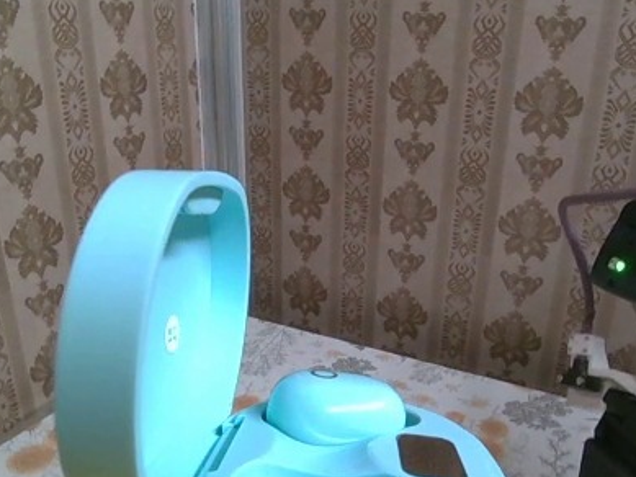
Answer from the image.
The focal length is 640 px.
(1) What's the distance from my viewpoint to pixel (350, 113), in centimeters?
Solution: approximately 76.7 cm
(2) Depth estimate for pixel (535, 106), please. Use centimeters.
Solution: approximately 66.5 cm
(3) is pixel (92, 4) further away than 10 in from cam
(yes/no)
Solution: yes
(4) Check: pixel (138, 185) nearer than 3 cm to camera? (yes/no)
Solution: no
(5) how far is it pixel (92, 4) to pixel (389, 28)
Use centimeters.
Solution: approximately 30.8 cm
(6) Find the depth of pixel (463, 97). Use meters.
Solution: approximately 0.698 m
